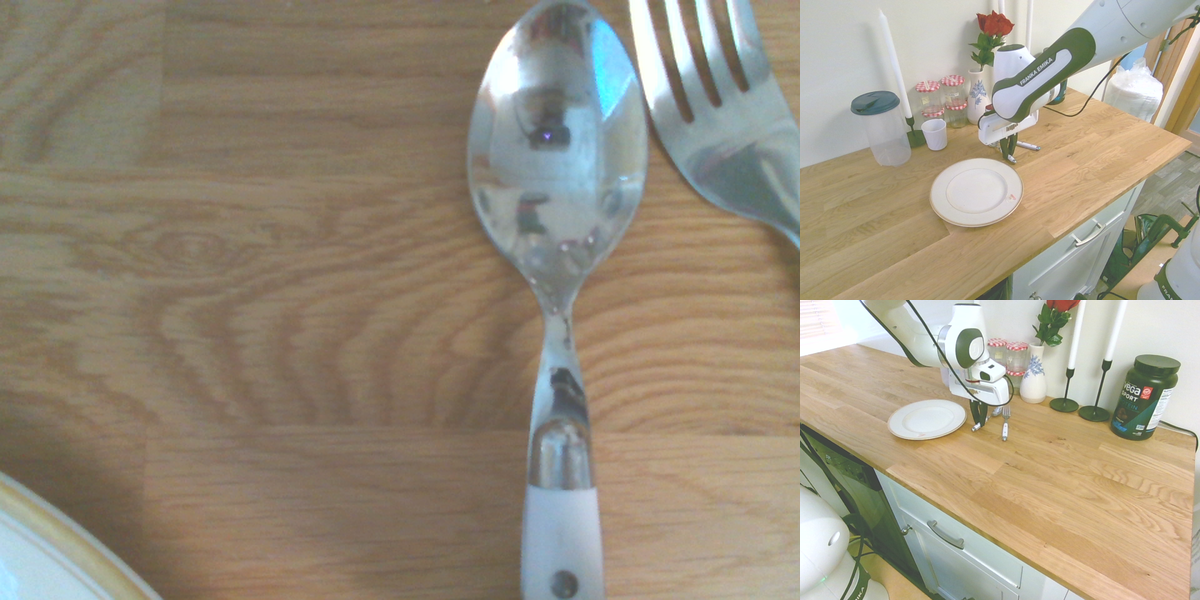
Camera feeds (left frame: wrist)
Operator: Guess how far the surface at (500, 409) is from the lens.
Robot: 0.177 m
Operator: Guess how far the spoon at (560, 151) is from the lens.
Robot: 0.166 m
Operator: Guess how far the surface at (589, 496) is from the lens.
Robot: 0.150 m
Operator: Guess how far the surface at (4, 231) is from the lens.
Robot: 0.177 m
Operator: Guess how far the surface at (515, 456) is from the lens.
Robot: 0.176 m
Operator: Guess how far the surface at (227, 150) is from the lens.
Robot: 0.180 m
